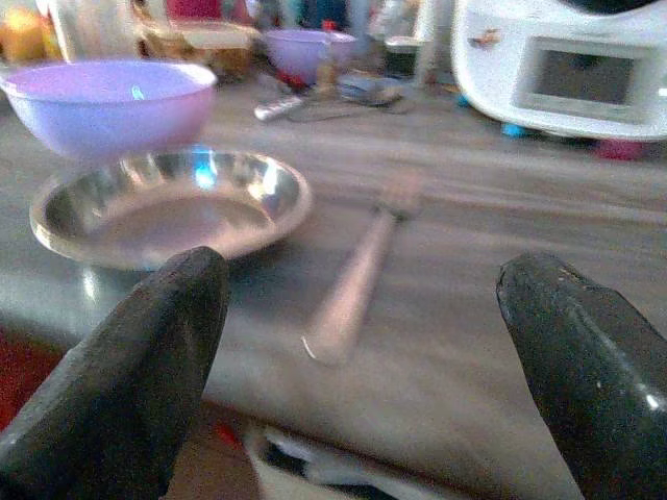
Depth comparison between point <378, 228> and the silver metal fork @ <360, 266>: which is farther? point <378, 228>
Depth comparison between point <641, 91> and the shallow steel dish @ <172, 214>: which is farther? point <641, 91>
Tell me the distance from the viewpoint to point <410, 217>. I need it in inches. approximately 9.9 inches
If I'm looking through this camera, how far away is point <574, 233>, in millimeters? approximately 249 millimeters
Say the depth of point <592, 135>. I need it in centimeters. approximately 39.3 centimeters
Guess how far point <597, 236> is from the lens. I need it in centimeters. approximately 24.8 centimeters
